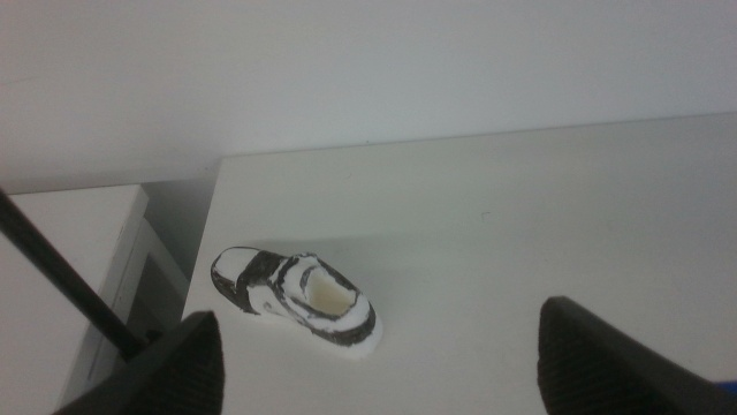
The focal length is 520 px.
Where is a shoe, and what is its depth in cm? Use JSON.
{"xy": [297, 296], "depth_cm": 39.1}
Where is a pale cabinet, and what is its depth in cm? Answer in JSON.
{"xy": [101, 236], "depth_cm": 55.9}
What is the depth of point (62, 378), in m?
0.445
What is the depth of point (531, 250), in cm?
47.7
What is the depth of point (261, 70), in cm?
53.6
